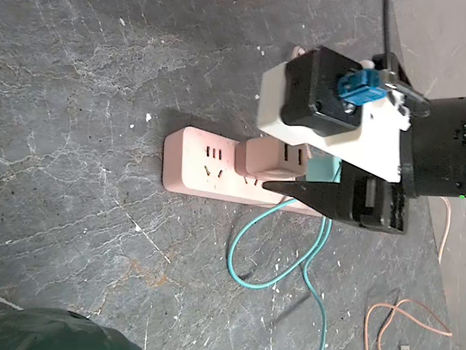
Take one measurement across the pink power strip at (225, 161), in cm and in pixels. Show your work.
Actual size ≈ 4.7 cm
Endpoints: (219, 199), (229, 139)
Size in pixels = √((229 - 219)² + (199 - 139)²) = 61 px
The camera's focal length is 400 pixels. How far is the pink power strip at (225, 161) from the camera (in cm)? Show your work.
Distance = focal length · actual size / size in pixels = 400 · 4.7 / 61 = 30.8 cm
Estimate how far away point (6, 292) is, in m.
0.213
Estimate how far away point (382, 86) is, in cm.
20.3
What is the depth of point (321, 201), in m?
0.261
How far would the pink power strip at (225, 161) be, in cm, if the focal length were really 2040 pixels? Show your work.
Distance = focal length · actual size / size in pixels = 2040 · 4.7 / 61 = 157.2 cm
